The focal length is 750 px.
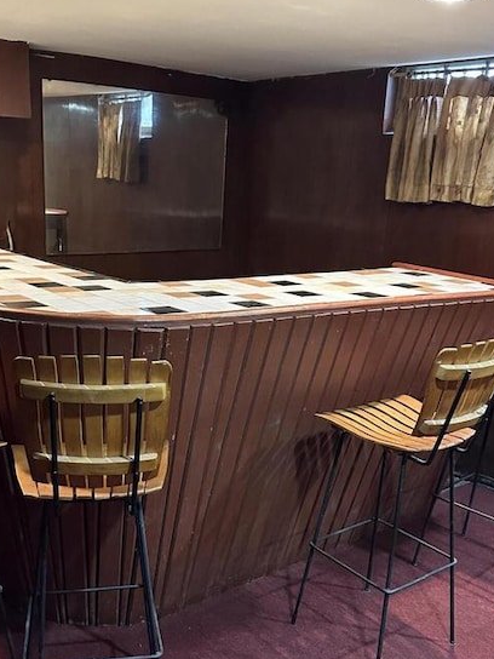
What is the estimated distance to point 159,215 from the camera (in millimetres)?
4968

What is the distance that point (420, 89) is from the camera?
4.15 m

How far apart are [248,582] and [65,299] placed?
4.47 ft

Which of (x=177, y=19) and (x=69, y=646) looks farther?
(x=177, y=19)

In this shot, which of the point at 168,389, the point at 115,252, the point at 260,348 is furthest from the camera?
the point at 115,252

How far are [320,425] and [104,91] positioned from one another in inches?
109

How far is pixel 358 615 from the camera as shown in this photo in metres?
2.74

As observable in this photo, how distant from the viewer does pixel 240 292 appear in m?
2.59

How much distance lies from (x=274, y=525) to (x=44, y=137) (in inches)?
104

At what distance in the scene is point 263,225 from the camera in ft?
17.1

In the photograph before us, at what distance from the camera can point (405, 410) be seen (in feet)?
8.84

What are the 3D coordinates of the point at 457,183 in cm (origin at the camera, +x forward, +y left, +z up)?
(403, -109, 75)

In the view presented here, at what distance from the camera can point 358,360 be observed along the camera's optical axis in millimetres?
2631

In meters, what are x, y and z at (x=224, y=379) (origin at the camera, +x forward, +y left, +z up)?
(2.29, 0.07, -0.16)

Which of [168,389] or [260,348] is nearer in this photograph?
[168,389]

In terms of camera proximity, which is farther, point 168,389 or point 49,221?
point 49,221

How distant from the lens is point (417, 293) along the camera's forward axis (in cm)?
277

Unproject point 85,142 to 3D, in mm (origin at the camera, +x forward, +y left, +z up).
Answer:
(4506, 970, 1117)

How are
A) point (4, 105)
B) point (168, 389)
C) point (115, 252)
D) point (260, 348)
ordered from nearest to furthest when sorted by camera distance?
point (168, 389) < point (260, 348) < point (4, 105) < point (115, 252)

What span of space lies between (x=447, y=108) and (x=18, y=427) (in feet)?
9.48

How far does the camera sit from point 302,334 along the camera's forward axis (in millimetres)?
2408

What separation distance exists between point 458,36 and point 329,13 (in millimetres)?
744

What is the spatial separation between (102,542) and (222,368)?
0.71 m
